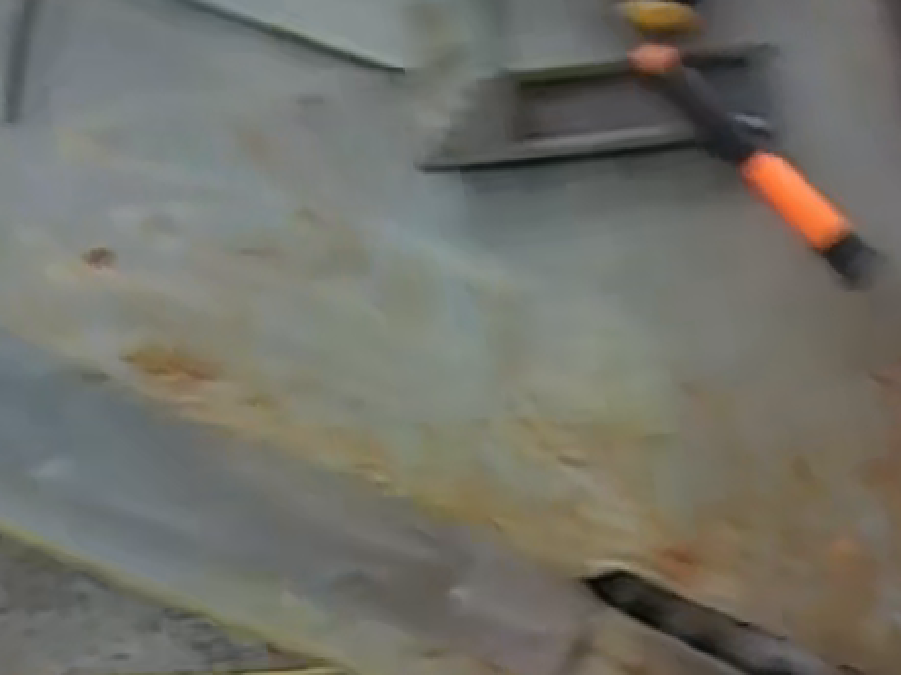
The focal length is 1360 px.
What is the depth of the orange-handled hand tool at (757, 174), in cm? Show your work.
Opposite edges: (637, 44), (871, 274)
Actual size across the line of sight ~ 10.2 cm
Size in the image = sqrt((871 - 637)**2 + (274 - 44)**2) = 328 px
Distance from the camera = focal length * actual size / size in the image = 1360 * 10.2 / 328 = 42.3 cm
